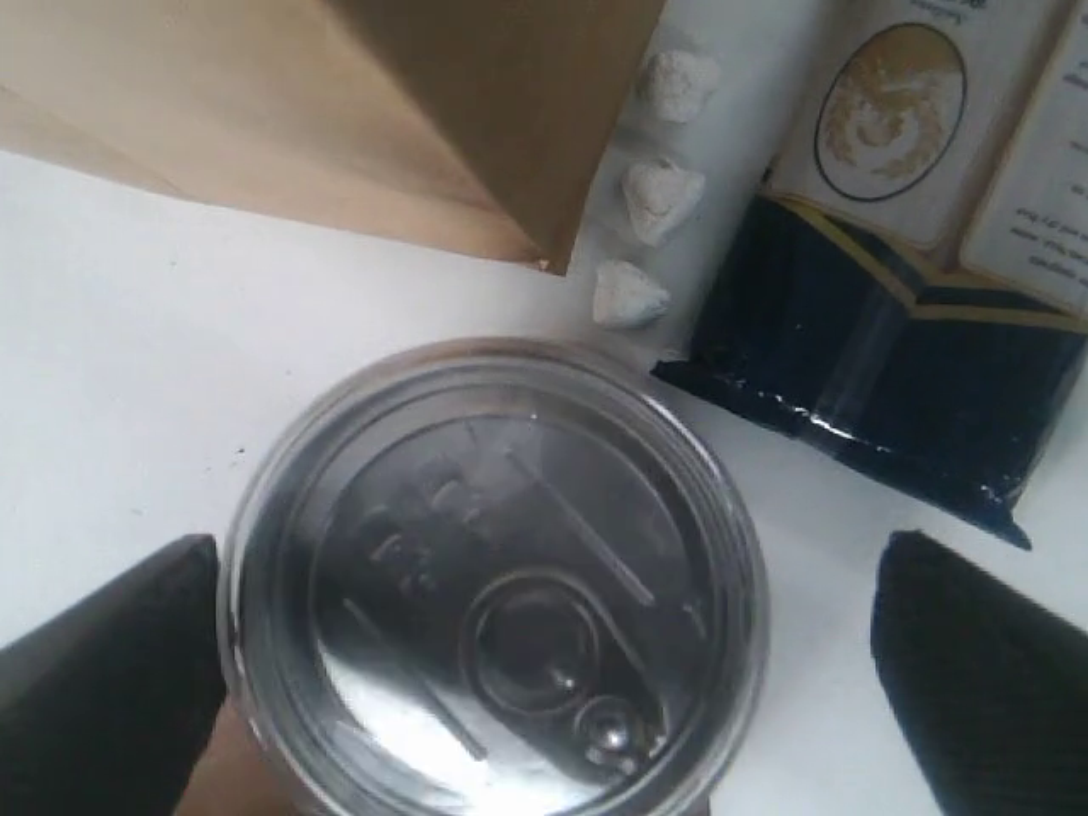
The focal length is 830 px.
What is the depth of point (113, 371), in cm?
24.7
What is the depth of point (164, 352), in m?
0.24
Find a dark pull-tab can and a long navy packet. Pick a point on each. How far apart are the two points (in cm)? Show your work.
Dark pull-tab can: pixel (492, 595), depth ≈ 11.8 cm
Long navy packet: pixel (867, 340), depth ≈ 20.2 cm
Difference in the image plane ≈ 9.4 cm
Depth difference = 20.2 − 11.8 = 8.4 cm
Distance = √(difference in the image plane² + depth difference²) = √(9.4² + 8.4²) = 12.6 cm
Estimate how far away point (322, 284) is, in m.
0.24
